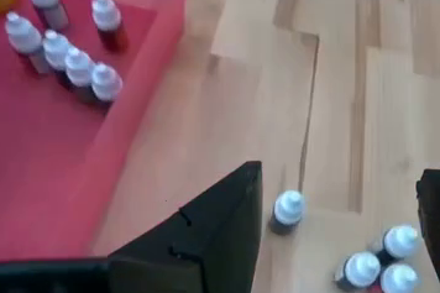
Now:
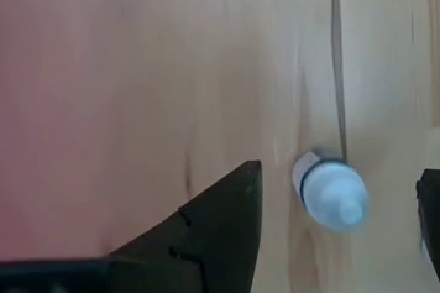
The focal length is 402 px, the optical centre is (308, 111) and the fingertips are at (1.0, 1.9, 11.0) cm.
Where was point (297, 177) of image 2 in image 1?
[273, 216]
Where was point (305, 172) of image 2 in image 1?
[277, 222]
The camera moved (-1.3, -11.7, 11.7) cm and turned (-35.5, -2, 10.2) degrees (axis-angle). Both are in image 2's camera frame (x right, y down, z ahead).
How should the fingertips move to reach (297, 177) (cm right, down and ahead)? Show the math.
Same point in image 1: (273, 216)
Lens distortion: small
Without the rotation = (273, 216) rotated by (35.5, 2, -10.2) degrees = (283, -37)
Shift in y = -37 - 177 = -214 px
Pixels from centre = -37 - 111 = -148 px
Depth = (focal length * move down - pixels from centre * move ahead) / shift = (402 * (-11.7) - (-148) * 11.7) / (-214) = (-4703.4 - (-1731.6)) / (-214) = -2971.8 / (-214) = 13.9 cm
Right of the camera = (x - centre x) * depth / focal length = (297 - 308) * 13.9 / 402 = -0.4 cm
Down from the camera = (y - centre y) * depth / focal length = (177 - 111) * 13.9 / 402 = 2.3 cm
Offset = (right, down, depth) - fingertips = (-0.4, 2.3, 13.9) - (1.0, 1.9, 11.0) = (-1.4, 0.4, 2.9) cm
Is that point where the fingertips would close? no
